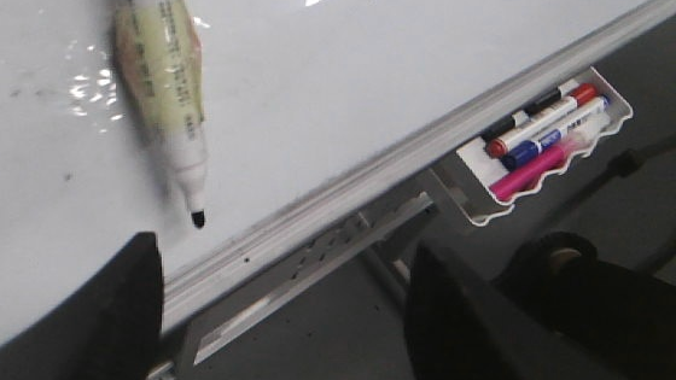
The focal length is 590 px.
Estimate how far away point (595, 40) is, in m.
0.374
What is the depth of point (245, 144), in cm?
24.7
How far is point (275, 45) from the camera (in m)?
0.250
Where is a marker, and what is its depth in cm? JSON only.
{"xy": [162, 74], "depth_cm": 20.0}
